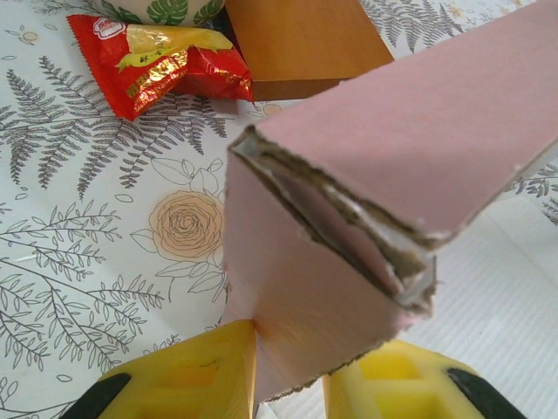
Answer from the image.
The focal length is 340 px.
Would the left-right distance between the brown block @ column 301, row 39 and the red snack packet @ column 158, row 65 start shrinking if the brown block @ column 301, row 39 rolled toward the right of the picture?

no

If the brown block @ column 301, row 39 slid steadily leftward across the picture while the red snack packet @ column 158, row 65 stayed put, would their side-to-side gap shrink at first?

yes

